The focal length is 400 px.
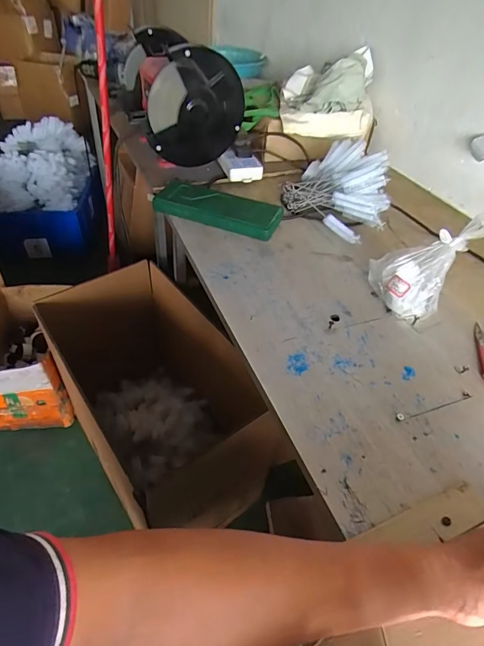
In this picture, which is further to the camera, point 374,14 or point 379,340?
point 374,14

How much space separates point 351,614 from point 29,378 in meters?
0.982

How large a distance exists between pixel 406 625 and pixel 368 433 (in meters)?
0.183

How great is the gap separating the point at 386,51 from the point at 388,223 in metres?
0.511

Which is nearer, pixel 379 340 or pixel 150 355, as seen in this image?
pixel 379 340

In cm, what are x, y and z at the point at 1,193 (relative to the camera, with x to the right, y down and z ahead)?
(-107.8, -58.2, 175.5)

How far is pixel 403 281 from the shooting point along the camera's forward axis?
62.0 cm

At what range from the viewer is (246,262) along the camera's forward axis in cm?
69.9

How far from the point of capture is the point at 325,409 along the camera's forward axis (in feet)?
1.610

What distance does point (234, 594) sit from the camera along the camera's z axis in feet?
0.922

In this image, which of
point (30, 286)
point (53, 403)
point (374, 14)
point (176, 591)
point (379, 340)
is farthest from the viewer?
point (30, 286)

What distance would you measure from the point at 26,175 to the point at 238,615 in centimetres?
194.8

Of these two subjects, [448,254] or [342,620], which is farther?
[448,254]

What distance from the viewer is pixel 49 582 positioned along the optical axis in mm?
231

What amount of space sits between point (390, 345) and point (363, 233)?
30.9 cm

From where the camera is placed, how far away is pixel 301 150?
1035 millimetres

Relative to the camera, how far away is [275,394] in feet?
1.647

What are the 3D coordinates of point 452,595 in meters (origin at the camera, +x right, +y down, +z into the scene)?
(0.154, 0.200, 0.301)

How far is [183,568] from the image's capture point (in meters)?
0.281

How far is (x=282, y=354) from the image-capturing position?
553mm

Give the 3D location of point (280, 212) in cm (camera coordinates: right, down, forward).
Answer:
(7.5, -21.9, 79.5)

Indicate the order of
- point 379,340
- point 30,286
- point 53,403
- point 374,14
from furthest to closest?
point 30,286 → point 53,403 → point 374,14 → point 379,340

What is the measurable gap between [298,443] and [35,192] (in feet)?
5.767
